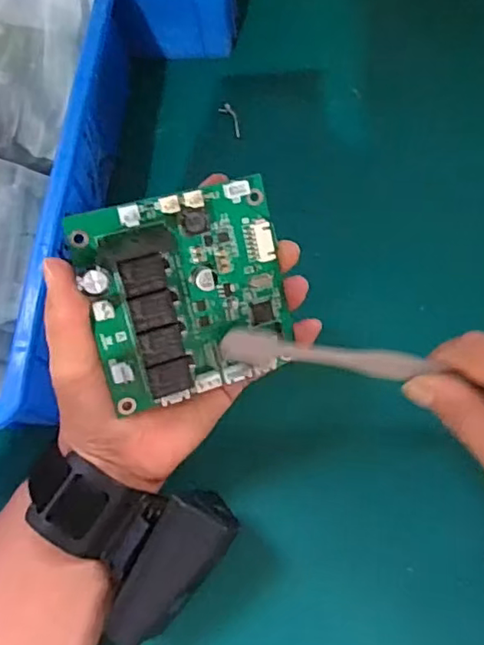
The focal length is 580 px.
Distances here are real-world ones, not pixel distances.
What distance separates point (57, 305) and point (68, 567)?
12.3 cm

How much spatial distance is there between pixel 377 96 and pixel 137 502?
1.036 feet

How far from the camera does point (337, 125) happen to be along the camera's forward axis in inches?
15.95

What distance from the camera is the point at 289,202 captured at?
391 mm

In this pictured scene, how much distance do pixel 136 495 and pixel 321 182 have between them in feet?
0.76

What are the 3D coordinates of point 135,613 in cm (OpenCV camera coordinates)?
(-4.6, 12.9, 28.5)

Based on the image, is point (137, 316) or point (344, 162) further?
point (344, 162)

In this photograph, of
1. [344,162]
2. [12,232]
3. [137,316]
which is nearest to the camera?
[137,316]

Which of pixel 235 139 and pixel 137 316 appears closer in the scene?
pixel 137 316

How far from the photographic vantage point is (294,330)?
0.29 meters

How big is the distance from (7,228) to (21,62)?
0.11m

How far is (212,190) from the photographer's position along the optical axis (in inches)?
10.27

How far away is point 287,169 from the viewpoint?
0.40 metres

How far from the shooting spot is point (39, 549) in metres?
0.28

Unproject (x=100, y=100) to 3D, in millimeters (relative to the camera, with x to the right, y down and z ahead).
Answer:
(-92, -148, 377)

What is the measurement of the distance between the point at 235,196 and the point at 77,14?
19.8 centimetres

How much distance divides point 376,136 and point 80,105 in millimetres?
200

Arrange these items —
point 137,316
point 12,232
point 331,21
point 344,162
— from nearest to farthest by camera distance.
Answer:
1. point 137,316
2. point 12,232
3. point 344,162
4. point 331,21

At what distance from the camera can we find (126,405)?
27.7 centimetres

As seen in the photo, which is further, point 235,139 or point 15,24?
point 235,139

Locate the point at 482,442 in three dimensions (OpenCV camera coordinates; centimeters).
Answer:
(10.6, 5.2, 25.2)

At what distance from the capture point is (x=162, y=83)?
44.4 cm

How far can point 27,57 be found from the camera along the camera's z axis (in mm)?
359
